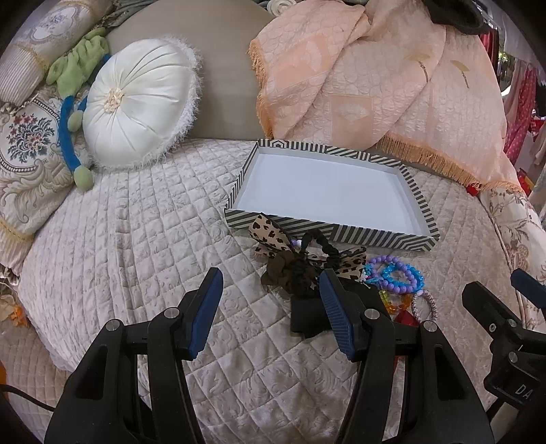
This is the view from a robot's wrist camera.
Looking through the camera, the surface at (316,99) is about 41.7 cm away.
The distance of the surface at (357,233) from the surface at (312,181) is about 15.4 cm.
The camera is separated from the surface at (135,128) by 36.8 cm.
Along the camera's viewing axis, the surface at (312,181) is 38.1 cm out.
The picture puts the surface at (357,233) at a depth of 26.3 cm.
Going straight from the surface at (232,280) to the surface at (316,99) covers 42.1 cm.
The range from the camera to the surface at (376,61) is 33.5 cm.
